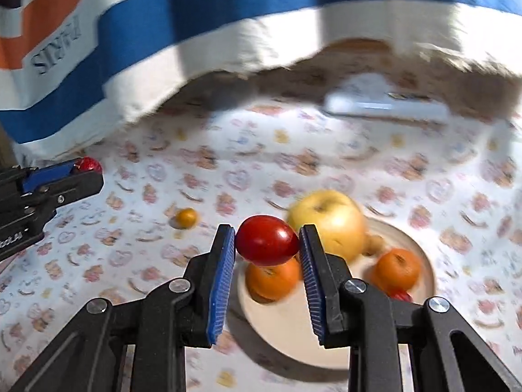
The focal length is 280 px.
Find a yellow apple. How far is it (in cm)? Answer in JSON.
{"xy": [339, 219], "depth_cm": 25.0}
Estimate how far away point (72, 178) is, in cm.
15.8
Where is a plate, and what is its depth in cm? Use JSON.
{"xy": [280, 323], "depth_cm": 22.9}
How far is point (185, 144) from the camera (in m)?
0.362
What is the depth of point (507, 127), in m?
0.246
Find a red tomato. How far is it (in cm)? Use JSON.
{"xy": [265, 240], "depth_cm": 11.8}
